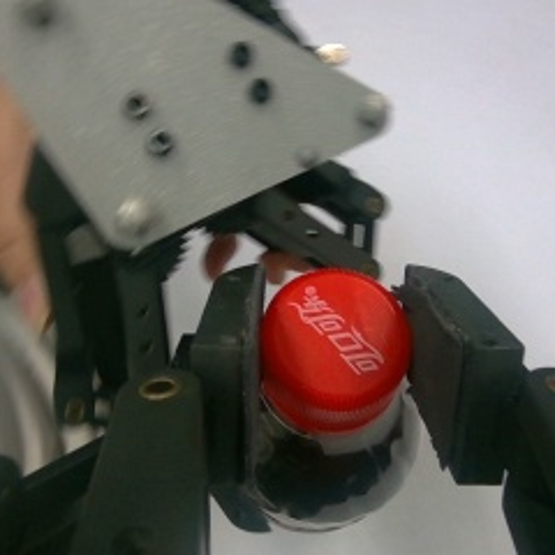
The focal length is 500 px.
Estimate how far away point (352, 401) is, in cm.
8.6
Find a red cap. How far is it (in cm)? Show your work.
Pixel: (334, 348)
Edge pixels: (336, 269), (336, 431)
Apparent size = 431 - 269 = 162 px
Physical size ≈ 3.0 cm
Distance from the camera = focal length × physical size / apparent size = 500 × 3.0 / 162 = 9.3 cm
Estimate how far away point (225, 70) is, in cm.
9.1
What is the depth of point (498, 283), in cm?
32.2
